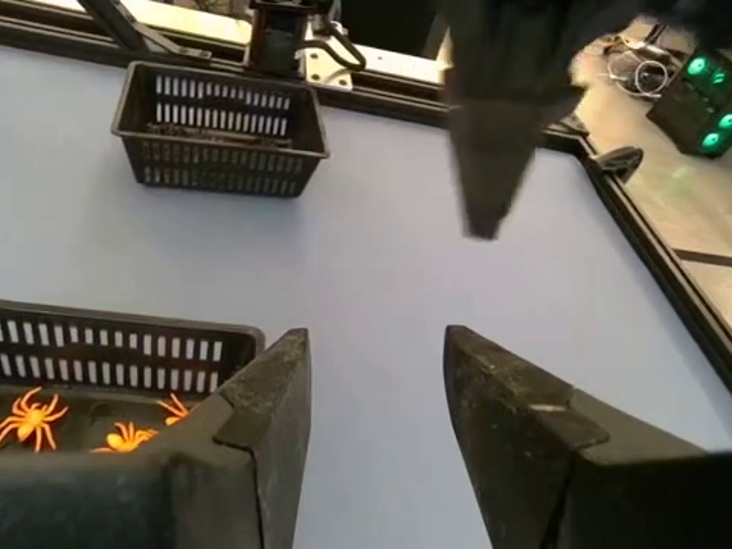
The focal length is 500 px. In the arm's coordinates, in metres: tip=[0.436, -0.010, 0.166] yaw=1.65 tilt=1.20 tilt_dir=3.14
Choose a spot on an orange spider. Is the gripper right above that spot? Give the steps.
Orange spider: at (31, 417)
Where the gripper would land: below the picture
Offset right in the picture ≈ -0.124 m
Offset up in the picture ≈ 0.061 m
Picture right, in the arm's axes = (cos(yaw), sin(yaw)) = (cos(1.65), sin(1.65)) = (-0.079, 0.997)
Picture up, in the arm's axes = (-sin(yaw), cos(yaw)) = (-0.997, -0.079)
Move = offset right · picture right + offset up · picture up = -0.124 · (-0.079, 0.997) + 0.061 · (-0.997, -0.079) = (-0.051, -0.128) m
Goal = tip + move = (0.436, -0.010) + (-0.051, -0.128) = (0.385, -0.138) m
Distance to move = √((-0.051)² + (-0.128)²) = 0.138 m
Lined up (within 0.02 m)? 0.138 ≥ 0.02, so no
